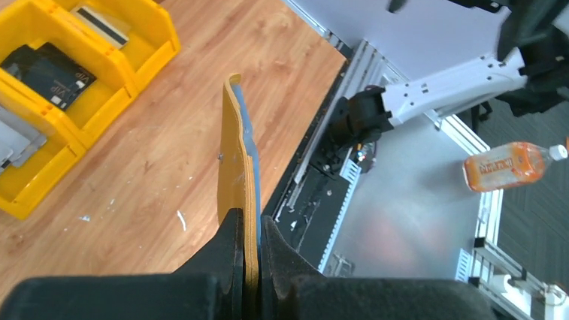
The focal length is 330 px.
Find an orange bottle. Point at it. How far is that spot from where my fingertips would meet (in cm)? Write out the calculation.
Where the fingertips would meet: pixel (254, 218), depth ≈ 14.9 cm
Orange bottle: pixel (509, 164), depth ≈ 75.7 cm
Ahead = object depth - fingertip depth = 75.7 - 14.9 = 60.8 cm
Right of the fingertips ≈ 59.8 cm
Down from the fingertips ≈ -5.2 cm
Distance = √(ahead² + right² + down²) = √(60.8² + 59.8² + (-5.2)²) = 85.4 cm
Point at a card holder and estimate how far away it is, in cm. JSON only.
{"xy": [235, 156], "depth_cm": 15.0}
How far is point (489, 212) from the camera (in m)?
0.871
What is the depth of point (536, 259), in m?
2.363
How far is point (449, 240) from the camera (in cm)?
77.2
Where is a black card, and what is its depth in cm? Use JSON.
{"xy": [48, 69], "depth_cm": 47.0}
